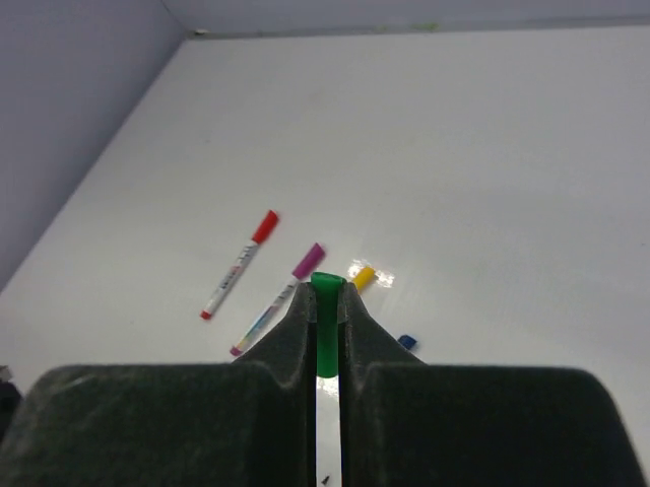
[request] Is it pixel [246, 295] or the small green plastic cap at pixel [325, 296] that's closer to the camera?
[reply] the small green plastic cap at pixel [325, 296]
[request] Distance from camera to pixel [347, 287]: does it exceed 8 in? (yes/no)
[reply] no
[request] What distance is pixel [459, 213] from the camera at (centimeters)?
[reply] about 38.4 cm
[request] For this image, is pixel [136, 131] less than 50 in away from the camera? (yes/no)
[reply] yes
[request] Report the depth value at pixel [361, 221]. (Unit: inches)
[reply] about 16.6 in
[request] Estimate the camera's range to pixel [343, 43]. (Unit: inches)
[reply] about 22.6 in
